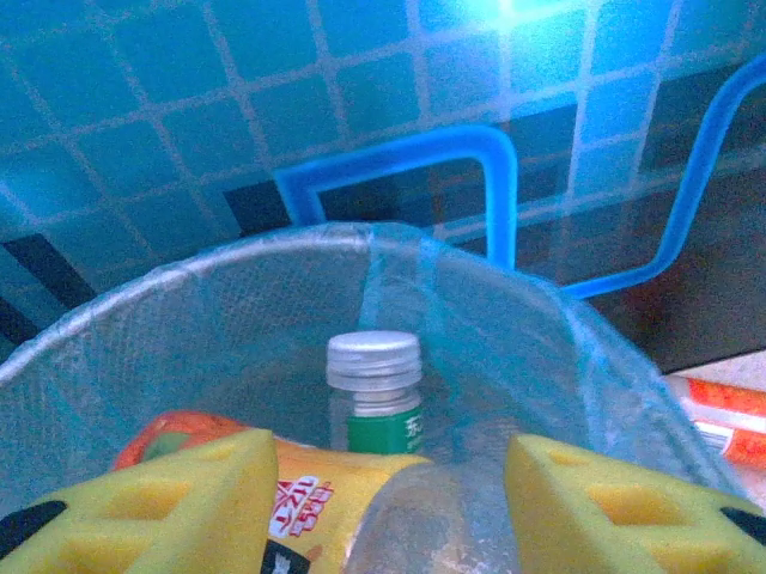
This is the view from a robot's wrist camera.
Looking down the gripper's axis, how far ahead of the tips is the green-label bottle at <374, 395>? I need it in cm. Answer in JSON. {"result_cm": 8.2}
